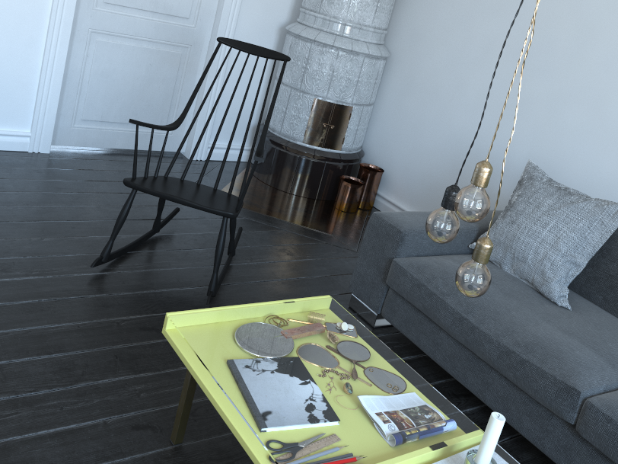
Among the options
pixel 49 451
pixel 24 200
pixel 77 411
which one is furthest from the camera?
pixel 24 200

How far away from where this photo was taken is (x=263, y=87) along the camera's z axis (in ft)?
15.5

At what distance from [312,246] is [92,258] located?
1227 millimetres

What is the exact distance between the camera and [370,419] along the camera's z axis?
11521 millimetres

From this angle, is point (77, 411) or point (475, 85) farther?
point (475, 85)

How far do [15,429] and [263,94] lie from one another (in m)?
3.17

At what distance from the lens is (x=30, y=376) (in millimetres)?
2224

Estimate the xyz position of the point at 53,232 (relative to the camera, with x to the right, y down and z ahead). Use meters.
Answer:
(-1.17, 0.00, 3.14)

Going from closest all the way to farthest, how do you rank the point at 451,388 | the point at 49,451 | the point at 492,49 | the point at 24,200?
1. the point at 49,451
2. the point at 451,388
3. the point at 24,200
4. the point at 492,49

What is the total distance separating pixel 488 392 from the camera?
2561 mm

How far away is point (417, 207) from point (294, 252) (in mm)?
1121

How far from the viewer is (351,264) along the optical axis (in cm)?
368

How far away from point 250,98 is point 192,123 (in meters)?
1.52

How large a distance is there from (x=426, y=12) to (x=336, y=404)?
8357 mm

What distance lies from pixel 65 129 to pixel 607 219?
3.10m

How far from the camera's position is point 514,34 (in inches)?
146

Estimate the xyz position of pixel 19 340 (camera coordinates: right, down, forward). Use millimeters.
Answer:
(-974, 359, 2366)

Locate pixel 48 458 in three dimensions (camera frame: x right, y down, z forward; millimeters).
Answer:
(-703, 601, 1943)

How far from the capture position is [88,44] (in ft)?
13.0

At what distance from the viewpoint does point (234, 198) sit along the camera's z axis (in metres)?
3.15

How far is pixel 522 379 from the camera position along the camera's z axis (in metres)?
2.40

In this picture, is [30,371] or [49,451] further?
[30,371]
